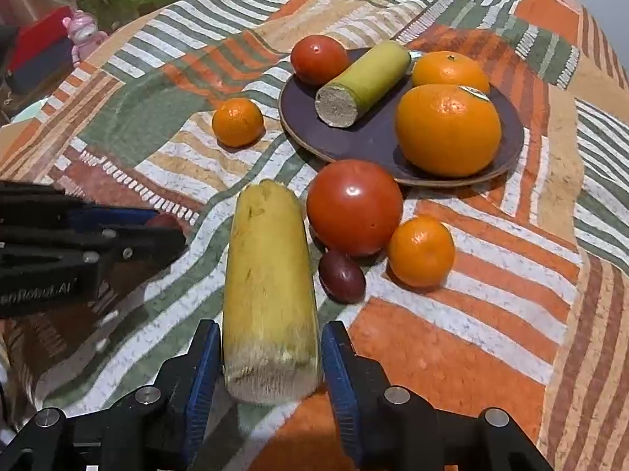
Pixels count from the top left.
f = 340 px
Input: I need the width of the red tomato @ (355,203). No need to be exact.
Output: 5 cm
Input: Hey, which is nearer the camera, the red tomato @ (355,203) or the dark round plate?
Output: the red tomato
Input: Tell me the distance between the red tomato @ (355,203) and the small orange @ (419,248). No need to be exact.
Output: 4 cm
